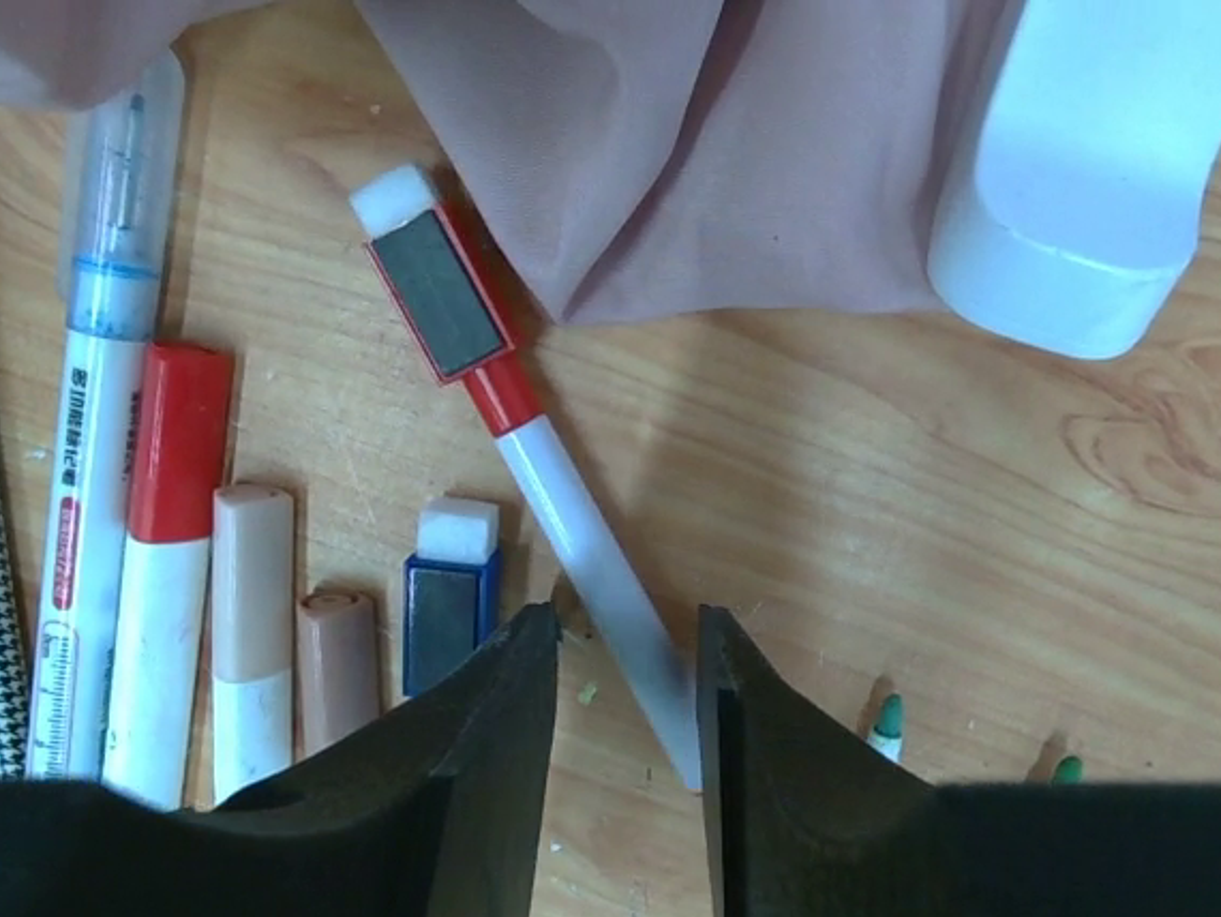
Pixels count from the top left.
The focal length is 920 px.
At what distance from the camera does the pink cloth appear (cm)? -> 12.6 cm
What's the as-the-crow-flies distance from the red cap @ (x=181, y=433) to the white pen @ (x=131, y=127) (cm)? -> 4.5 cm
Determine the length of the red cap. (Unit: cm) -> 3.1 cm
